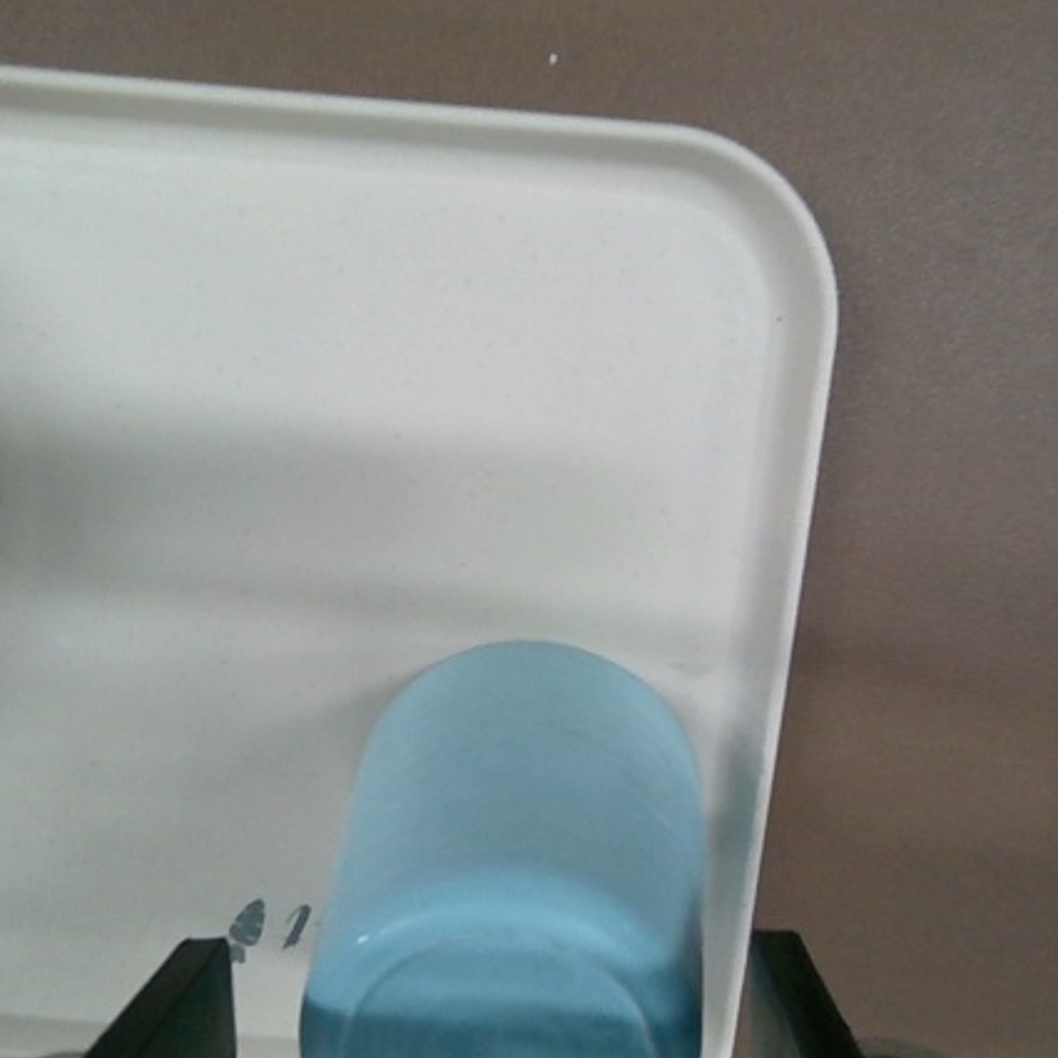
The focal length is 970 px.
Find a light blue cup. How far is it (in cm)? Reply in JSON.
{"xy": [526, 894], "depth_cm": 12.8}
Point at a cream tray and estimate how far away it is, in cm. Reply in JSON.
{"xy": [128, 484], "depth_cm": 19.5}
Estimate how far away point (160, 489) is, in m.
0.195
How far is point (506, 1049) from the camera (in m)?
0.130
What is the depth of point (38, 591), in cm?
20.0
